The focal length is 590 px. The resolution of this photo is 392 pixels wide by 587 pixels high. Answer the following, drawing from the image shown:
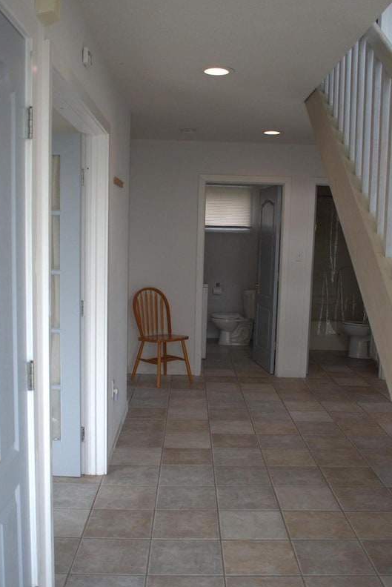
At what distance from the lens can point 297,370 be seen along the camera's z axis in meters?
6.54

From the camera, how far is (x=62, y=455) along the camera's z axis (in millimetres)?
3632

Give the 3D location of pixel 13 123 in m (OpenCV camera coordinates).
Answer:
(-0.53, -0.49, 1.74)

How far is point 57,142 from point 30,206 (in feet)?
5.58

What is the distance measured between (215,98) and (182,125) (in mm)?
1141

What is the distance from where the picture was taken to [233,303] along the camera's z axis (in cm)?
877

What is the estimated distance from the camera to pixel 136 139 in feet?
20.5

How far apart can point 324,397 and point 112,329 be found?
2621mm

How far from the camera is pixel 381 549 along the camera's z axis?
289 cm

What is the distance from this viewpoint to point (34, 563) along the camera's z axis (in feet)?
6.64

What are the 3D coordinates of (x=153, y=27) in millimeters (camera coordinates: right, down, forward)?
(-201, -1244, 2833)

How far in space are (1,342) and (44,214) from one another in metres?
0.53

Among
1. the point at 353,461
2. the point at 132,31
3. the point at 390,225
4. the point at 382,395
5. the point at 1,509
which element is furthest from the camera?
the point at 382,395

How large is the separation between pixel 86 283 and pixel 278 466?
1.77m

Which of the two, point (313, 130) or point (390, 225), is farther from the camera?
point (313, 130)

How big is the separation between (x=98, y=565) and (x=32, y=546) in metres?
0.79

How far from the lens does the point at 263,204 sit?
7.13 meters

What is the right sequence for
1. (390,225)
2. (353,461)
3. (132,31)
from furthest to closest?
1. (353,461)
2. (132,31)
3. (390,225)

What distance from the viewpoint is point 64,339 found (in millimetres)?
3522

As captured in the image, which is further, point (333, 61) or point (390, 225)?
point (333, 61)

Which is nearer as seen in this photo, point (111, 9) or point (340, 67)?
point (111, 9)

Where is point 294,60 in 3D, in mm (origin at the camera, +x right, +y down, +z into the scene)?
(538, -1270, 3280)

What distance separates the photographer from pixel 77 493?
11.3ft
